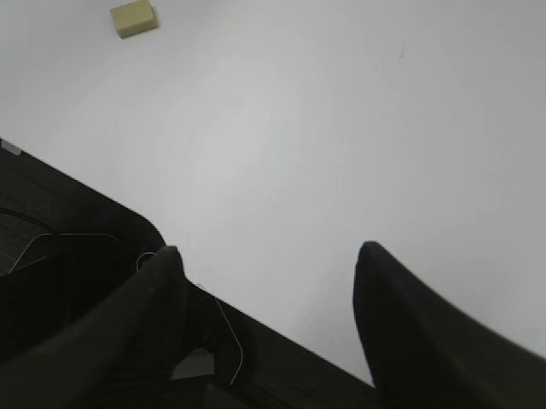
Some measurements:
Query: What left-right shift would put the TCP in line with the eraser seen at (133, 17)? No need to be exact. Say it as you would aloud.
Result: Left: ten centimetres.
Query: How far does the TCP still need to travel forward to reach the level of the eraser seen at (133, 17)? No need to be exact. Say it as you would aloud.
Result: Twenty-six centimetres.
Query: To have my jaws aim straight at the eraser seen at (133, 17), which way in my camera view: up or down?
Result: Up.
